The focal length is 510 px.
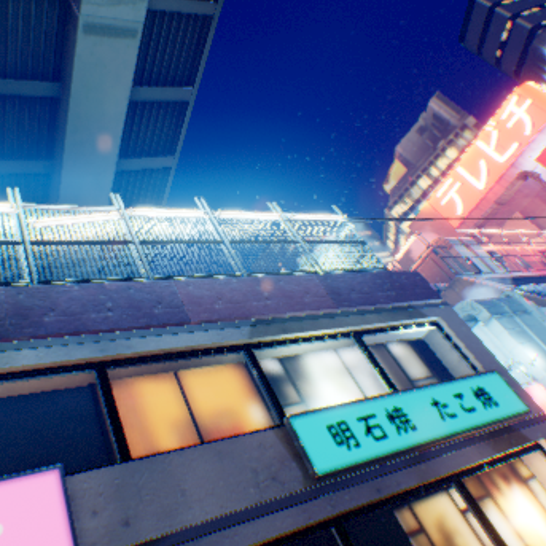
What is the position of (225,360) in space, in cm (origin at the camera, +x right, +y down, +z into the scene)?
(-95, 157, 953)

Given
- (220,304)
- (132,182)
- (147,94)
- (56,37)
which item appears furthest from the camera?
(132,182)

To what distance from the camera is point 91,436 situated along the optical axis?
7356mm

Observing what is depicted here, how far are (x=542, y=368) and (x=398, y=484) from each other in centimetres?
908

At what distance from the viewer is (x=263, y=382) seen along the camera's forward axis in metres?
8.91

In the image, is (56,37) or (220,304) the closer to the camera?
(220,304)

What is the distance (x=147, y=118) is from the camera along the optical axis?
20.3 metres

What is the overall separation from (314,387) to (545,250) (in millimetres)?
31478

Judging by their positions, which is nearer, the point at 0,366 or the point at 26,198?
the point at 0,366

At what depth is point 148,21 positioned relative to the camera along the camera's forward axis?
17200 millimetres

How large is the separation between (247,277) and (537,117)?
4167 centimetres

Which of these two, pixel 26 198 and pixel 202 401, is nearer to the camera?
pixel 202 401

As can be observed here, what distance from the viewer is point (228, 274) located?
34.3ft

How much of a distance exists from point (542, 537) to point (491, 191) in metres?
41.3

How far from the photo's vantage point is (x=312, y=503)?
7.64m

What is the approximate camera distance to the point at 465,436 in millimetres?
10160

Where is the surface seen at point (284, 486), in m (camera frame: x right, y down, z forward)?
(0.08, 2.96, 7.60)

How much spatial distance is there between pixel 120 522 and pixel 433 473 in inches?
208

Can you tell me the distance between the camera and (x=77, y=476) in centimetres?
625

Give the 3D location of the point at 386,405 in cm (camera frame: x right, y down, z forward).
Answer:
(188, 226, 964)

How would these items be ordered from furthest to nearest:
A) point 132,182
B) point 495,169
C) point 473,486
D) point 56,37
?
point 495,169
point 132,182
point 56,37
point 473,486

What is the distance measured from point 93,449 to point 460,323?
9019 mm

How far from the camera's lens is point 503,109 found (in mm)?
45731
